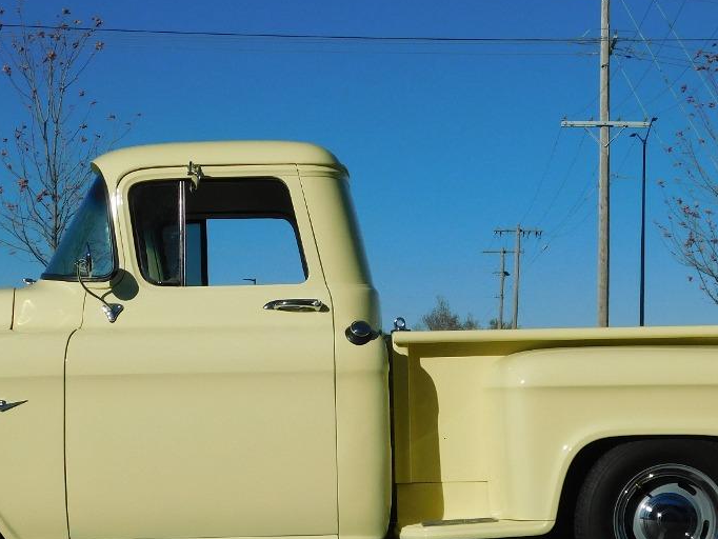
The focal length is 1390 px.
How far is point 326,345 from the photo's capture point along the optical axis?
6537 mm

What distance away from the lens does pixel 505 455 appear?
651 cm

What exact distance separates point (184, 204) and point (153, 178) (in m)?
0.34

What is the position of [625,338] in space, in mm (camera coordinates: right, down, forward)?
(1254, 327, 6585)

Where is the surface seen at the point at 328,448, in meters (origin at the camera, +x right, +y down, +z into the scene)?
(-0.14, 0.84, 6.43)

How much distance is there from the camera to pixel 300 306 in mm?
6668

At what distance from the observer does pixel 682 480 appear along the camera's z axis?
6.61 meters

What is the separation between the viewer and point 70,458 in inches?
254

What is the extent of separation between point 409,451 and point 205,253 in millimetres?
1467

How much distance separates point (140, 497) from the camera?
253 inches

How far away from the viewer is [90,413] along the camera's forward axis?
6.45 meters

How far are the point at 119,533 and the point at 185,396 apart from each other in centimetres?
72

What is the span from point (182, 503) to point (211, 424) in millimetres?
393

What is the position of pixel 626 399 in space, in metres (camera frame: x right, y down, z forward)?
(1.24, 0.60, 6.45)

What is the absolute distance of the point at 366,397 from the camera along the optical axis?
6.47m

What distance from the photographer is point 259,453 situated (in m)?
6.44

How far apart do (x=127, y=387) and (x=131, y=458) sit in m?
0.33

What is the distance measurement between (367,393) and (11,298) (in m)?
1.86
